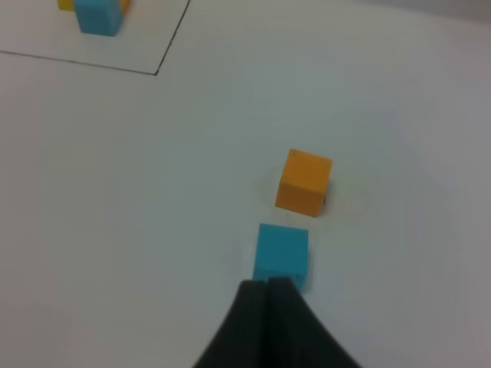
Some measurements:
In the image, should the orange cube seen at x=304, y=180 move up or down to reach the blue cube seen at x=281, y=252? down
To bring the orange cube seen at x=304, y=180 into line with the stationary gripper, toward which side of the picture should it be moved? left
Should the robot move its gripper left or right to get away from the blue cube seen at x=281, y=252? left
